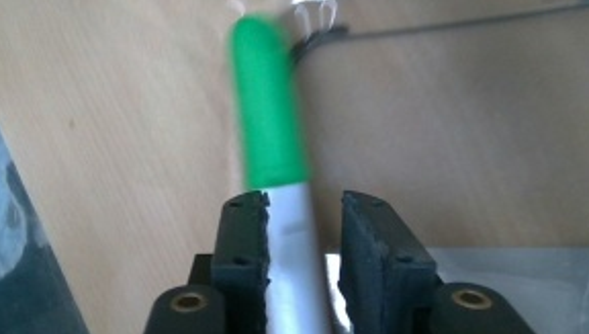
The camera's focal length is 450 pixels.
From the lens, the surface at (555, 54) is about 12.4 cm away.
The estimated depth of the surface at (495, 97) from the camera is 12.7 cm.
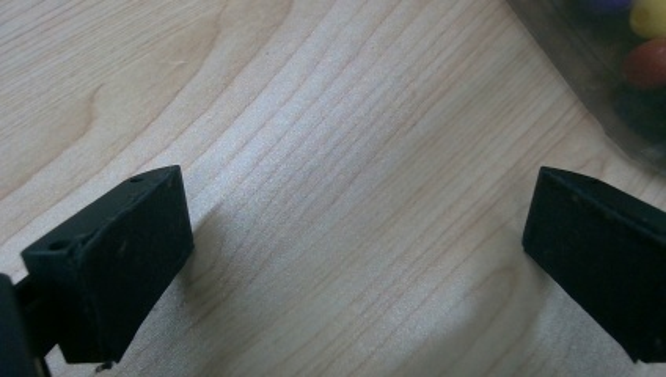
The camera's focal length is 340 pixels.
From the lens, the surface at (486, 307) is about 9.1 cm away.
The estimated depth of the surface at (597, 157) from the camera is 10.7 cm.
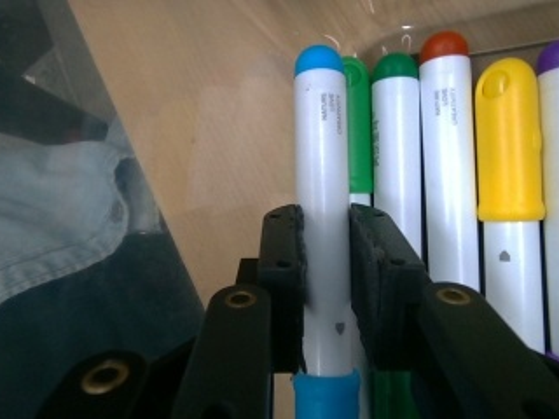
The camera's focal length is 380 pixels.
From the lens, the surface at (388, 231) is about 8.2 cm away.
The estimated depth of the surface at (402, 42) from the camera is 13.6 cm.
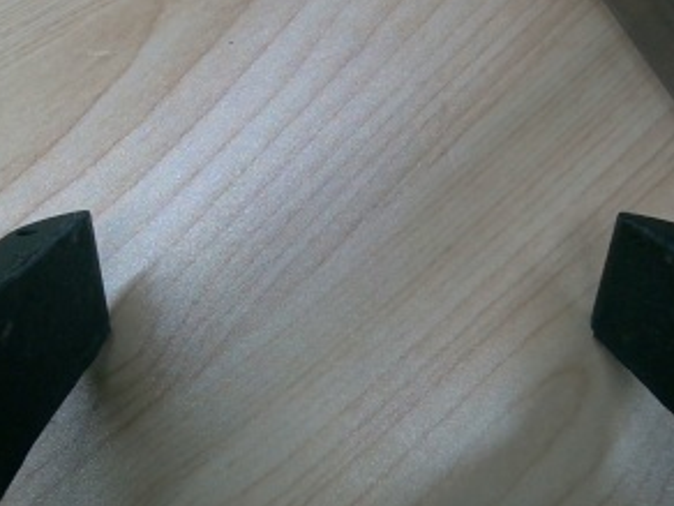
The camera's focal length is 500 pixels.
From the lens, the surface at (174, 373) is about 9.2 cm away.
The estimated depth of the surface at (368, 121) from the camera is 11.4 cm.
